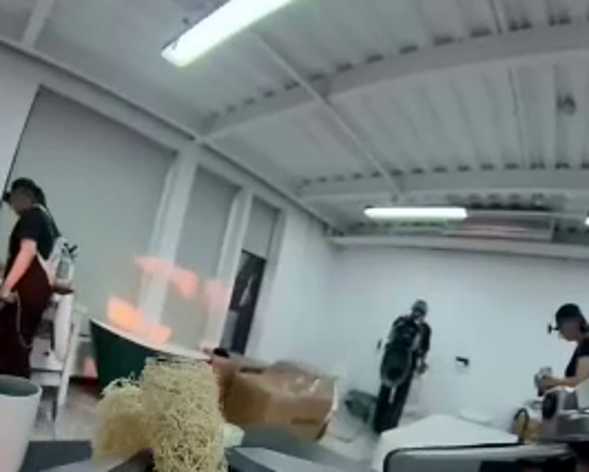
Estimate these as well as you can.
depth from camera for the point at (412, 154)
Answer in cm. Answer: 357.3 cm.
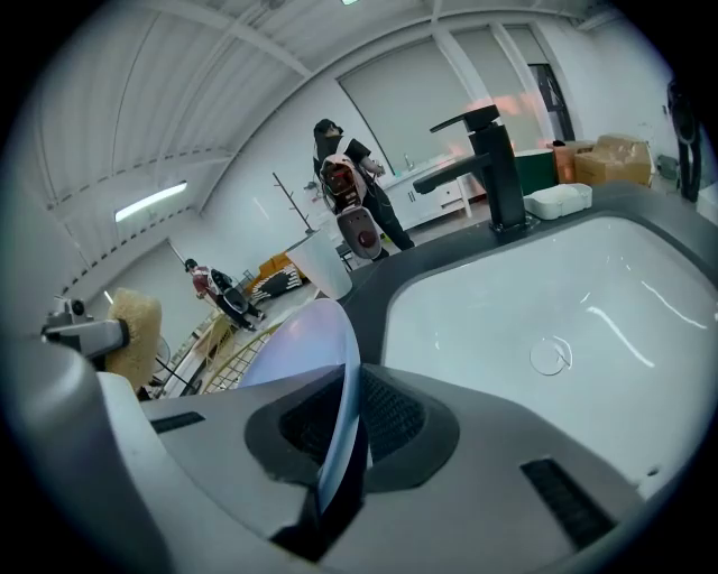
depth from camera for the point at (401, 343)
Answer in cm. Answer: 18.8 cm.
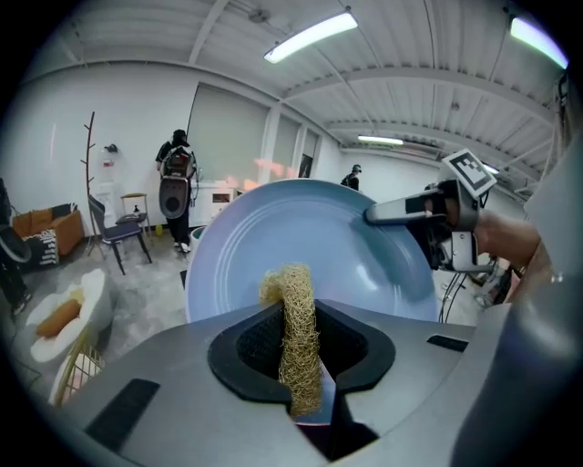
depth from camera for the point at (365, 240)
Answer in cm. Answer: 17.6 cm.
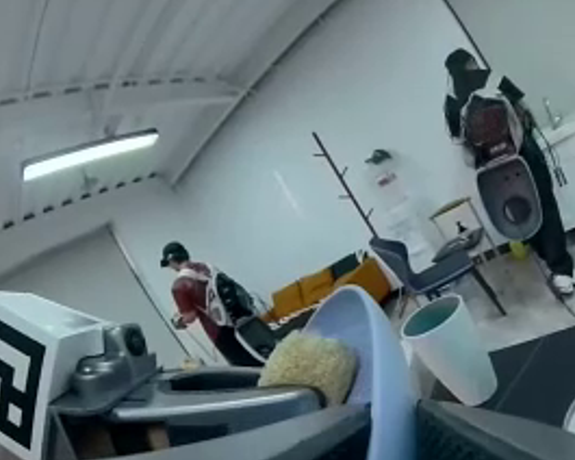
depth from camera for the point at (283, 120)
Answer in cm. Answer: 345.1 cm.
